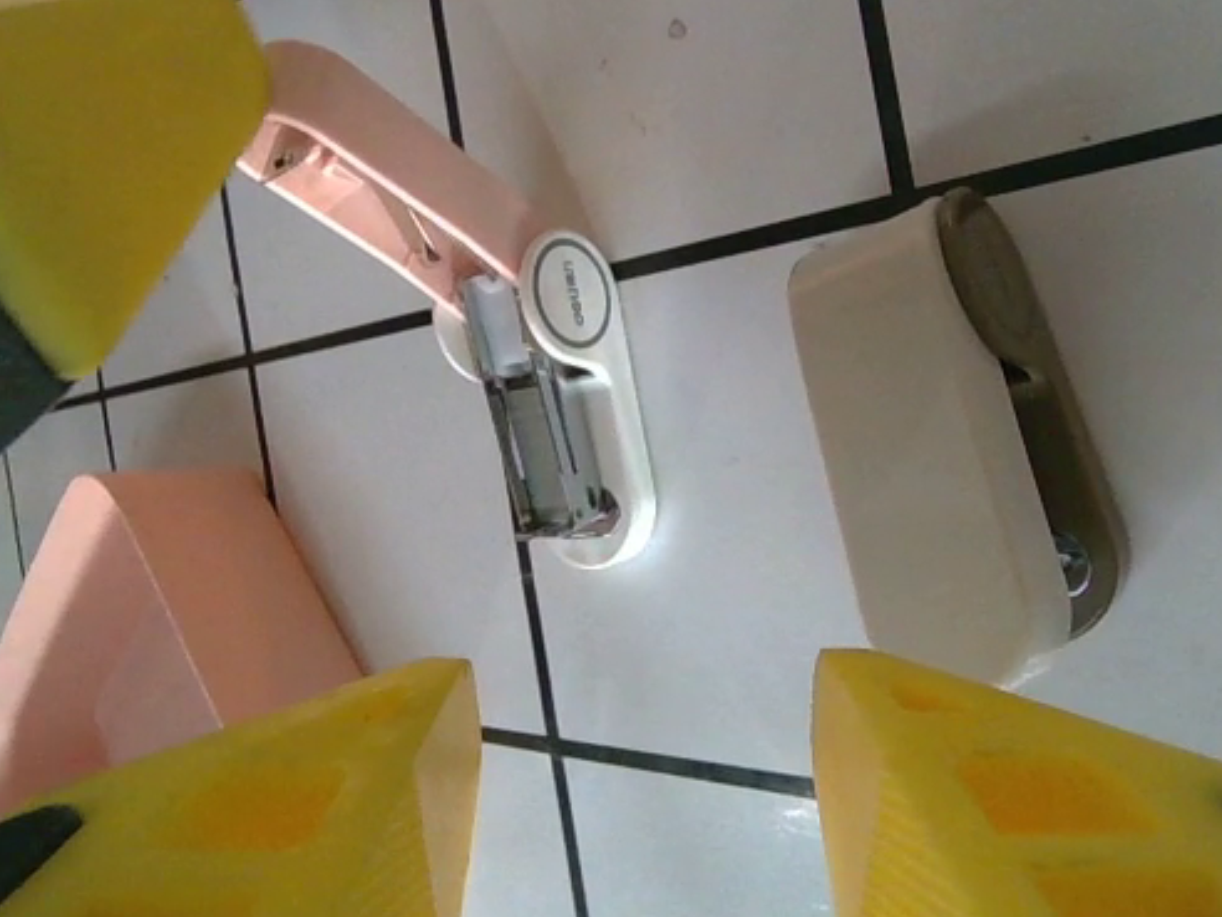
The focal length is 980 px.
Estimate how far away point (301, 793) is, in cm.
7.0
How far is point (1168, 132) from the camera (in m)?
0.134
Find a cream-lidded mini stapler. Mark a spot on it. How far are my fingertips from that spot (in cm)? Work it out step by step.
Where the fingertips would meet: at (641, 708), depth ≈ 9.3 cm
Cream-lidded mini stapler: at (977, 510), depth ≈ 11.7 cm
Ahead = object depth - fingertip depth = 11.7 - 9.3 = 2.4 cm
Right of the fingertips ≈ 4.1 cm
Down from the fingertips ≈ -1.5 cm
Distance = √(ahead² + right² + down²) = √(2.4² + 4.1² + (-1.5)²) = 5.0 cm
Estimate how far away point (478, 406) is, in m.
0.225
